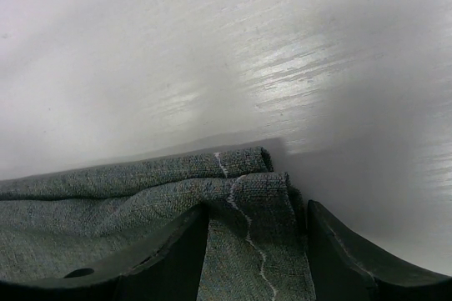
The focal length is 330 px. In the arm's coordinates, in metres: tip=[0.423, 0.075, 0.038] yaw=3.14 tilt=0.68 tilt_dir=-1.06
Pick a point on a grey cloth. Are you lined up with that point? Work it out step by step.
Grey cloth: pixel (63, 221)
Going straight down, the gripper lands at: (256, 210)
Offset right in the image ≈ -0.111 m
Offset up in the image ≈ -0.017 m
Image right, in the arm's axes = (cos(yaw), sin(yaw)) = (cos(3.14), sin(3.14)) = (-1.000, 0.002)
Image up, in the arm's axes = (-sin(yaw), cos(yaw)) = (-0.002, -1.000)
Move = offset right × image right + offset up × image up = -0.111 × (-1.000, 0.002) + (-0.017) × (-0.002, -1.000) = (0.111, 0.017) m
New position = tip + move = (0.423, 0.075) + (0.111, 0.017) = (0.534, 0.092) m
Length of the move = √(0.111² + 0.017²) = 0.112 m
Lined up (within 0.02 m)? 0.112 ≥ 0.02, so no
